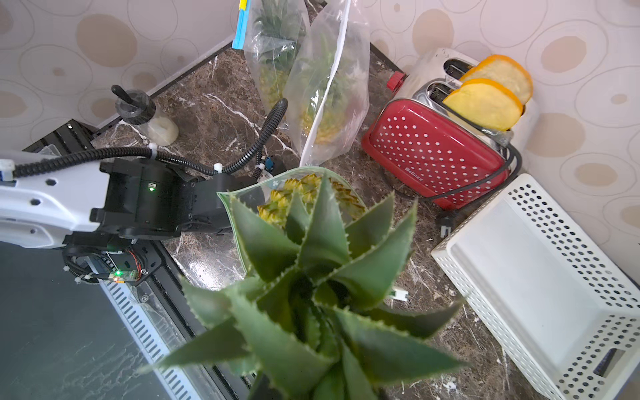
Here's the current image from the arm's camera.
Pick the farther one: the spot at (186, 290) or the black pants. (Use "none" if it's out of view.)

none

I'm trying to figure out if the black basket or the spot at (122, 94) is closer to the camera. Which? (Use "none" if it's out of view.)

none

